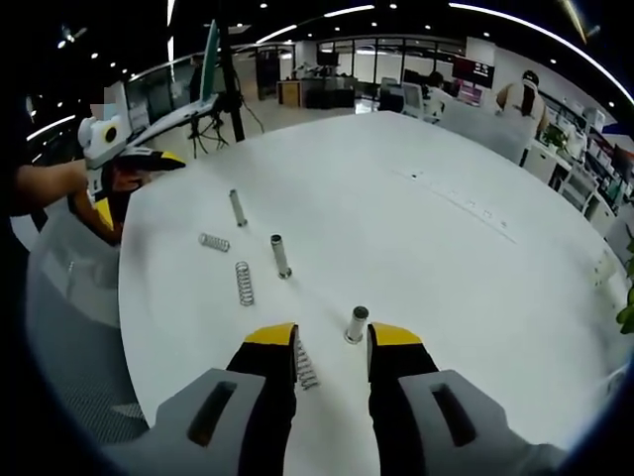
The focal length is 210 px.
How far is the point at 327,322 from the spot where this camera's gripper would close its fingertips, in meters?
0.073

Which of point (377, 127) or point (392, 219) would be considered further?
point (377, 127)

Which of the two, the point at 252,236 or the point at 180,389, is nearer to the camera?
the point at 180,389

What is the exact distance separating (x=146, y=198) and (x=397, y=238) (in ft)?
1.867

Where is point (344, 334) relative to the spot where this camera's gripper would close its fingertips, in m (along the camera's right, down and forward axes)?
(0.015, 0.033, 0.059)

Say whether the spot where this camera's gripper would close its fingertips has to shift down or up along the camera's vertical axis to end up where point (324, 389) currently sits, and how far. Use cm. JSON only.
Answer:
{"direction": "down", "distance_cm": 7.0}

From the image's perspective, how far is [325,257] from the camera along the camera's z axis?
255mm

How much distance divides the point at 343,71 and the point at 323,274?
632.4cm

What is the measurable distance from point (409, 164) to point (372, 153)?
0.321 ft

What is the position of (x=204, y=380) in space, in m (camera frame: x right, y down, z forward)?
(-0.042, 0.050, 0.051)

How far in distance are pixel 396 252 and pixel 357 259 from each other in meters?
0.054

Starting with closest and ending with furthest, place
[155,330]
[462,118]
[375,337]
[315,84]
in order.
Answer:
1. [375,337]
2. [155,330]
3. [462,118]
4. [315,84]

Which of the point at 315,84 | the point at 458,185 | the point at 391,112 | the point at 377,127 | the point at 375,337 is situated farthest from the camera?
the point at 315,84

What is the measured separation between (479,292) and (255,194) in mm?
383

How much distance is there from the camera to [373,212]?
1.041ft

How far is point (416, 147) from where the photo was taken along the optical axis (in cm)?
55.2

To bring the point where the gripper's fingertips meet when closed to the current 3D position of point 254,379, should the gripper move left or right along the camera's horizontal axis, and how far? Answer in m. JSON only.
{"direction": "left", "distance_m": 0.029}

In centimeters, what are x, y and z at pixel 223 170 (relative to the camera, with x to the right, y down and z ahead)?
(-24.3, -15.7, 44.8)

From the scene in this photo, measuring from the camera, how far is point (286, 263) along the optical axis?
22.3cm

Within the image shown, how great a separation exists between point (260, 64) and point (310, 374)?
20.390 feet

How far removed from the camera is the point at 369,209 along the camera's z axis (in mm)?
324

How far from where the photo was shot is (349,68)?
4.479 meters

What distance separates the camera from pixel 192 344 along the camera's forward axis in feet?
0.545

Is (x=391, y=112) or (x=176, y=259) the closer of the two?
(x=176, y=259)

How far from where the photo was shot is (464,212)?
0.322 meters

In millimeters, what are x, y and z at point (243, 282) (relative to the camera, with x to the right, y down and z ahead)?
(-93, 53, 224)

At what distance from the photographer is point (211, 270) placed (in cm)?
23.9
